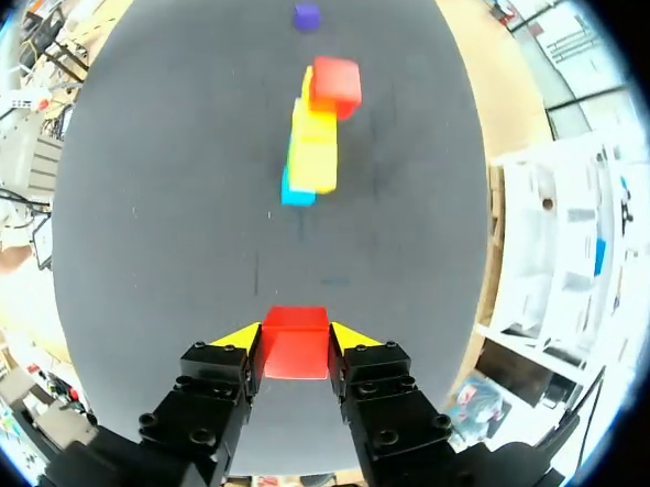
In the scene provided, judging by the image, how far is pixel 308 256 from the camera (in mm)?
247

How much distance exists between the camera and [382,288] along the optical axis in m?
0.269

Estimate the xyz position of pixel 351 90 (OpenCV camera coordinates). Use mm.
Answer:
(19, -97, 125)

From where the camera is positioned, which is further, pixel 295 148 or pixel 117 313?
pixel 117 313

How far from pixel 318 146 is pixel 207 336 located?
0.232 metres

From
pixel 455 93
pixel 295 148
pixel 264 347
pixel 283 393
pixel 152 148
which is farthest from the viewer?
pixel 455 93

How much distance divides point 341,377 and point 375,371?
0.044 ft

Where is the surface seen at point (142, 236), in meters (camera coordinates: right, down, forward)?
(-0.205, -0.007, 0.204)

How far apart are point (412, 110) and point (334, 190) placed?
167 millimetres

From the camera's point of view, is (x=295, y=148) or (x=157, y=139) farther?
(x=157, y=139)

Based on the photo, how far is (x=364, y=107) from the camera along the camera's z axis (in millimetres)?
249

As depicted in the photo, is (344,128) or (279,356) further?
(344,128)

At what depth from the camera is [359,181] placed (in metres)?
0.254

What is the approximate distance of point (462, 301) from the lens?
30.3 centimetres

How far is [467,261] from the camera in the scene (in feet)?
0.979

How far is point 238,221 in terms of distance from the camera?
22.8cm

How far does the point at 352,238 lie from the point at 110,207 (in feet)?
0.977

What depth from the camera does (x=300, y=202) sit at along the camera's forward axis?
231 millimetres

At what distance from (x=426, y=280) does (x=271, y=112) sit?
279mm

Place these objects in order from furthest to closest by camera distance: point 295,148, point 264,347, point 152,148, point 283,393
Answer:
point 283,393 > point 152,148 > point 295,148 > point 264,347

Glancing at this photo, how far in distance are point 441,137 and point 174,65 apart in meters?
0.381

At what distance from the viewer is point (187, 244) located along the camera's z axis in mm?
217

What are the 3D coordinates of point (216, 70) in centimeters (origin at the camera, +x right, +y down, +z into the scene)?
(-12.9, -21.5, 20.5)
